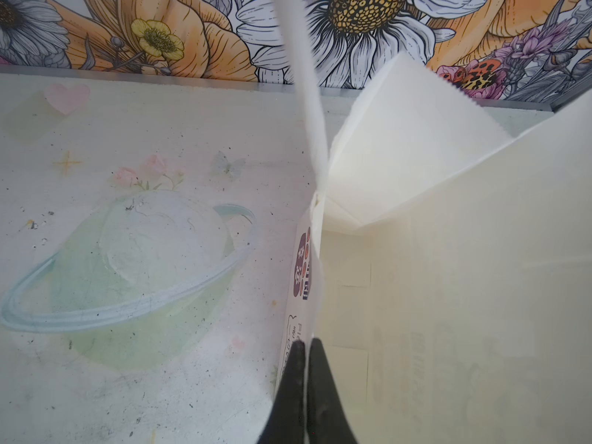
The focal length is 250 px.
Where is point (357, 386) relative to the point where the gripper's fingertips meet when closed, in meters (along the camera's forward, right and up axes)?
(0.167, 0.060, -0.114)

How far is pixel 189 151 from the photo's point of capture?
0.360 m

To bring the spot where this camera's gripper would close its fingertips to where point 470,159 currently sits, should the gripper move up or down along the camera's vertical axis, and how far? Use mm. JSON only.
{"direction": "up", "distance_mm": 82}

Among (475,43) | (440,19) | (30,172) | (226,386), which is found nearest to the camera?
(226,386)

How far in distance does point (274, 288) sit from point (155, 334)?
0.141 m

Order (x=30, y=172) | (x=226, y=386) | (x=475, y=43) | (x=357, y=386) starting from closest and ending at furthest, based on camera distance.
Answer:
(x=357, y=386), (x=226, y=386), (x=30, y=172), (x=475, y=43)

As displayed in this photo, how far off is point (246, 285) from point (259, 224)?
3.03 inches

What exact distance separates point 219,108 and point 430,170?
13.00 inches

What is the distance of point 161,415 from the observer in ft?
0.904

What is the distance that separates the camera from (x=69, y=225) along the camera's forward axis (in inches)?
12.26

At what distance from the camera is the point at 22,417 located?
260 millimetres

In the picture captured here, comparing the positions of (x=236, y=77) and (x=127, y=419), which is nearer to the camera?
(x=127, y=419)

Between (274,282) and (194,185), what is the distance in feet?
0.541

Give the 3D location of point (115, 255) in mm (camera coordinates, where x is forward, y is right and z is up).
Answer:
(309, -213, -36)

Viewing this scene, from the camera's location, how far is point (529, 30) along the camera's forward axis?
0.378 m

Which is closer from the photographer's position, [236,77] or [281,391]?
[281,391]

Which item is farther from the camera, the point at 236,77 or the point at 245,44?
the point at 236,77

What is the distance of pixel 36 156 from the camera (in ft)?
1.072

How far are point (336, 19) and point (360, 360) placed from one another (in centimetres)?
41.0

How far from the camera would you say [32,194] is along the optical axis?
31.4cm

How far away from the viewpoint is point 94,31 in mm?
330

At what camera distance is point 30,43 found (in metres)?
0.339

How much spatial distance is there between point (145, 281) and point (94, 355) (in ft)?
0.267

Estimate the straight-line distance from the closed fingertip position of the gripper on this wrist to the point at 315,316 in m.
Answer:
0.018

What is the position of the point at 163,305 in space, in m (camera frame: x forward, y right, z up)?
(0.303, -0.154, -0.091)

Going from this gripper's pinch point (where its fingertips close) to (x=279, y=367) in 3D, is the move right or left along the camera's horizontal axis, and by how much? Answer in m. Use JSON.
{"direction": "left", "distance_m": 0.024}

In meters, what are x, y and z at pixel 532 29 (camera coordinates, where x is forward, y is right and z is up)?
(0.379, 0.388, 0.295)
